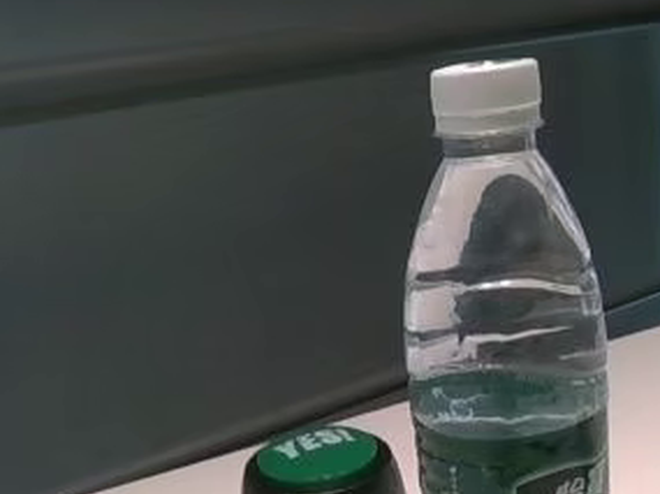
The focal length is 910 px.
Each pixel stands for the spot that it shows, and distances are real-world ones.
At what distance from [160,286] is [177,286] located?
0.020 meters

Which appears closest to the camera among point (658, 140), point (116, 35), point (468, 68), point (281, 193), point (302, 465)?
point (468, 68)

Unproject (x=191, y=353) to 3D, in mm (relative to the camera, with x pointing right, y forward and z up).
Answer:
(-164, 1069, -127)

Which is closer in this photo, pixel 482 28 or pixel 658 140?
pixel 482 28

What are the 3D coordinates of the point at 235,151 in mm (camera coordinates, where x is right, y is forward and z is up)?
(-109, 1066, 107)

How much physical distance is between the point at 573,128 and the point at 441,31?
45.9 centimetres

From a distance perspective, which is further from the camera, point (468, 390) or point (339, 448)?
point (339, 448)

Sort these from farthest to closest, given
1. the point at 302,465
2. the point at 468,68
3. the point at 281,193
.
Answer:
the point at 281,193 → the point at 302,465 → the point at 468,68

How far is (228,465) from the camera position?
0.541 meters

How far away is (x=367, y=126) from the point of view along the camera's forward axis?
1156 mm

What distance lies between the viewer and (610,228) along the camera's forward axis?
143.5 cm

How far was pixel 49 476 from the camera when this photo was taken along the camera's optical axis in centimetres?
99.8

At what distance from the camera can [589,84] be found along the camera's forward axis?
136.9 cm

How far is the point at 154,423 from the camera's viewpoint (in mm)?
1055

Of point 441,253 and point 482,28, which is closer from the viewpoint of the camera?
point 441,253

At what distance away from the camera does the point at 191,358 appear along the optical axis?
1.069 metres

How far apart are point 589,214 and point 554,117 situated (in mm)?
168

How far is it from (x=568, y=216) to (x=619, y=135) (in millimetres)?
1218

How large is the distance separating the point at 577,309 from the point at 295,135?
33.68 inches

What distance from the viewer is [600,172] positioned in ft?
4.617

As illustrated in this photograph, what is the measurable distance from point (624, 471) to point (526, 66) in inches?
11.38

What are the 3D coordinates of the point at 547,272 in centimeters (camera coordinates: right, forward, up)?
(6.4, 26.8, -0.8)

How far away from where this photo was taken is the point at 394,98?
3.846 ft
